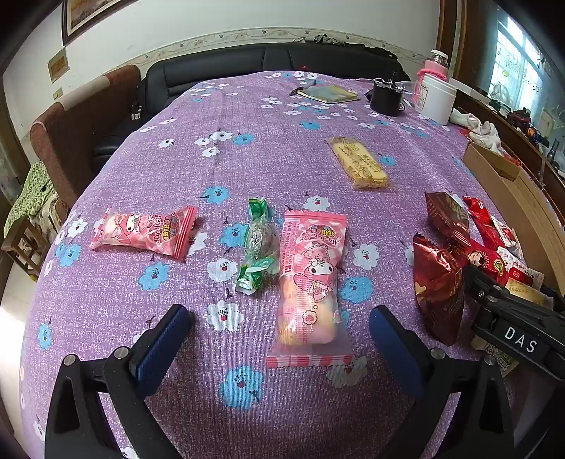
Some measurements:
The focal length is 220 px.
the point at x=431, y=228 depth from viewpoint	15 cm
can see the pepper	0
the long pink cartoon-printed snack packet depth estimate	10 cm
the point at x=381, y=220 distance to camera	15 cm
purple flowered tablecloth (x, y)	x=177, y=170
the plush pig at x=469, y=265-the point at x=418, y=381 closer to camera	no plush pig visible
